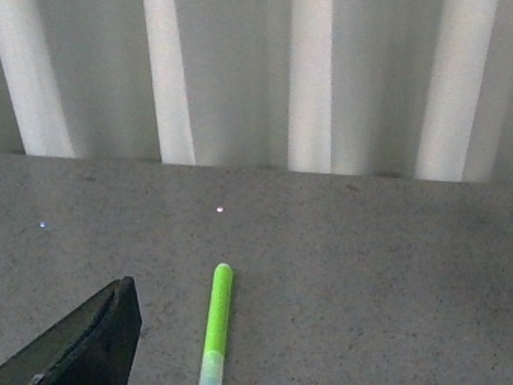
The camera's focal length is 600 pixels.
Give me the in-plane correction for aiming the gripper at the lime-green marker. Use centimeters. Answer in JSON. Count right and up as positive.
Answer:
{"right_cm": -8.6, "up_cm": -25.6}
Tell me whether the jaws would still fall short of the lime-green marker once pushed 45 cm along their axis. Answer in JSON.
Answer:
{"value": false}
